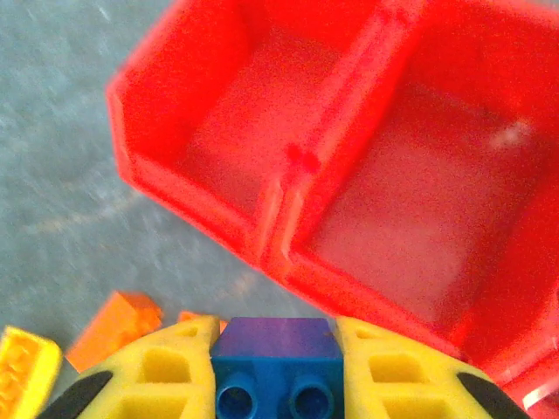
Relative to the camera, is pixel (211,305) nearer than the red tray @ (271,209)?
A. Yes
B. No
B. No

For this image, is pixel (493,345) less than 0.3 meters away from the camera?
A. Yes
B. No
A. Yes

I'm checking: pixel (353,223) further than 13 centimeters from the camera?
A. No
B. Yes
B. Yes

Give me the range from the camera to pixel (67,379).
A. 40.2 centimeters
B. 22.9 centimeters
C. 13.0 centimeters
B. 22.9 centimeters

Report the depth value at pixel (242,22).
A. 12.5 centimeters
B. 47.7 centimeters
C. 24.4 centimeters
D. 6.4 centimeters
C. 24.4 centimeters

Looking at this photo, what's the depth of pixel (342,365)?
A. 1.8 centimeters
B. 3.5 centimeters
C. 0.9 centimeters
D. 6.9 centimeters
D. 6.9 centimeters

